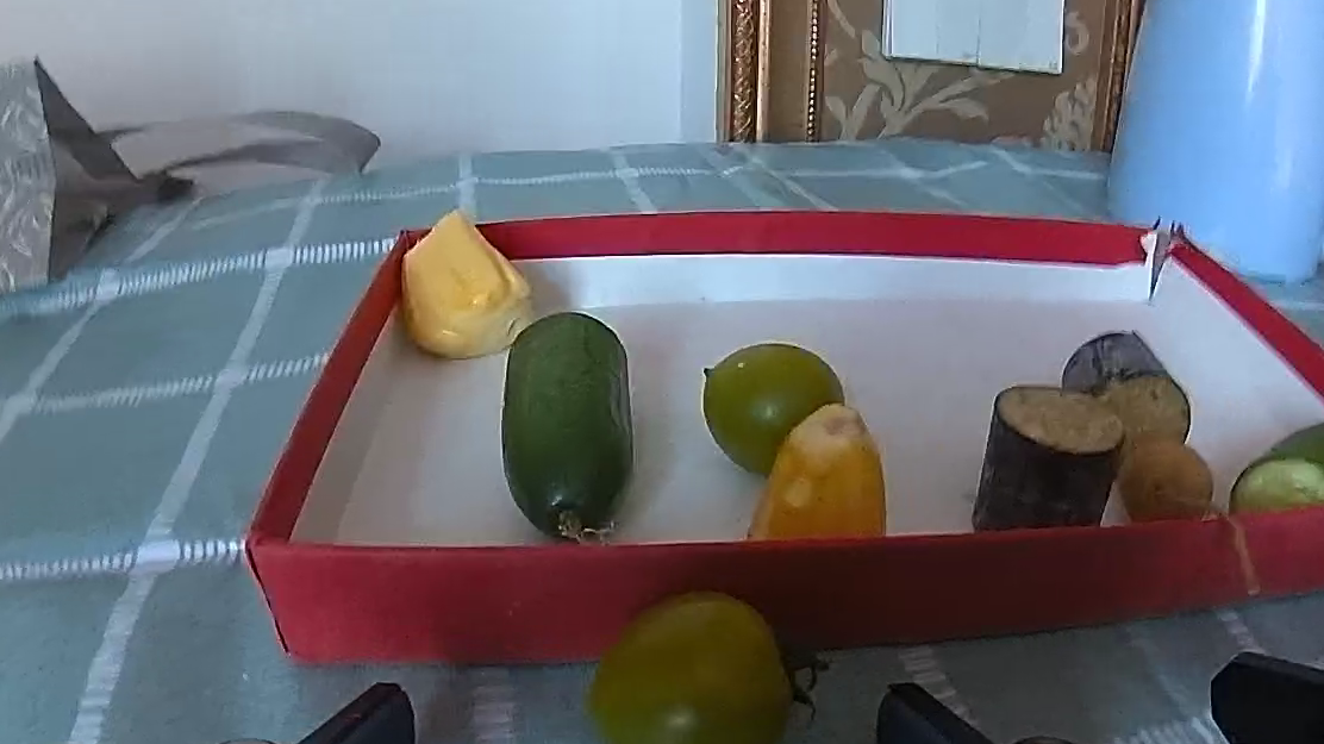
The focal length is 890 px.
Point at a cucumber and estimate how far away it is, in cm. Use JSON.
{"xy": [566, 419], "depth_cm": 20.8}
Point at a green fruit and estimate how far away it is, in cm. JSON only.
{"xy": [772, 401], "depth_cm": 21.9}
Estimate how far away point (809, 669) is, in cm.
18.3
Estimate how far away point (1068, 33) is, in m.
0.63
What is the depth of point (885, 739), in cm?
13.4
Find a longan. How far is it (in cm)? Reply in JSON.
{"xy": [1165, 479], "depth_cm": 20.6}
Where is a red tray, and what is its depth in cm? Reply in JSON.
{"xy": [849, 604], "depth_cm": 17.5}
